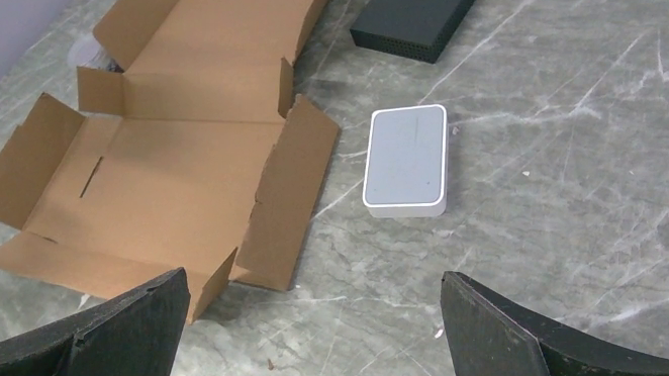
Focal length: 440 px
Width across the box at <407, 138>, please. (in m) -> 0.069 m
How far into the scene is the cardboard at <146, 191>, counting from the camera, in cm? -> 50.9 cm
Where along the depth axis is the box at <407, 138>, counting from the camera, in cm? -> 39.4 cm
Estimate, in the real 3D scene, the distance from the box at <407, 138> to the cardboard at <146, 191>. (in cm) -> 30.9 cm
